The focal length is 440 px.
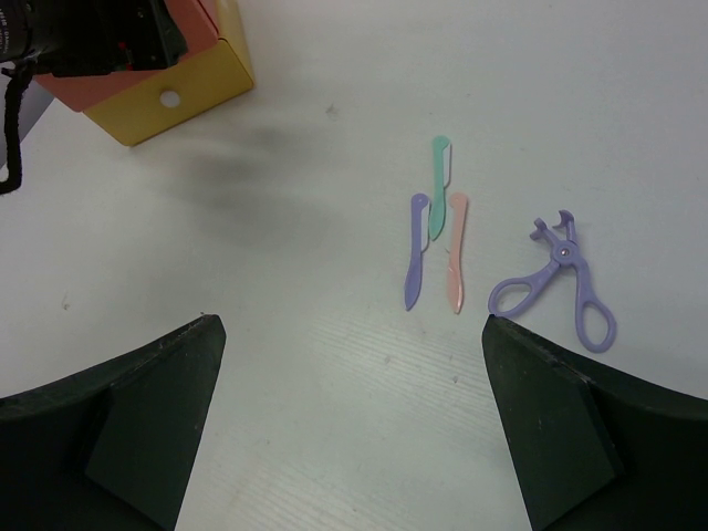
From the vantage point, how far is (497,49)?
0.427 meters

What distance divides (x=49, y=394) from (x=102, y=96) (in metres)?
0.494

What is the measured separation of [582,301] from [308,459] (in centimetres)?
22.8

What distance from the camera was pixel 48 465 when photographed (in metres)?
0.066

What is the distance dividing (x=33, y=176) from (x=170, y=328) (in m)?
0.363

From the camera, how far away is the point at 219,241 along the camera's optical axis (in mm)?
435

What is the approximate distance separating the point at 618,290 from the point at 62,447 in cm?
33.2

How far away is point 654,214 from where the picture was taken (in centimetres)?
31.7

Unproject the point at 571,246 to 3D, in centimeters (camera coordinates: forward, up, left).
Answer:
(31.1, 1.3, -15.9)

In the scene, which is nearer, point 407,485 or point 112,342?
point 407,485

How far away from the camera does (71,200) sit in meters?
0.539

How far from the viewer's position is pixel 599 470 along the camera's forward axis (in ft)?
0.255

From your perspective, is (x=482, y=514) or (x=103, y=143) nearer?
(x=482, y=514)

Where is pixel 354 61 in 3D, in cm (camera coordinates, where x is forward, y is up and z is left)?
(48.3, 22.5, -0.5)

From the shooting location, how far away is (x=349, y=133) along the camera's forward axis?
0.442 meters

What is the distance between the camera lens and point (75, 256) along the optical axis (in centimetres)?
49.5

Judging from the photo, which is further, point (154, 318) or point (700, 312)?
point (154, 318)

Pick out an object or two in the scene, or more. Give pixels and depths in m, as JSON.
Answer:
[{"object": "pastel tools", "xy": [438, 210], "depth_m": 0.372}]
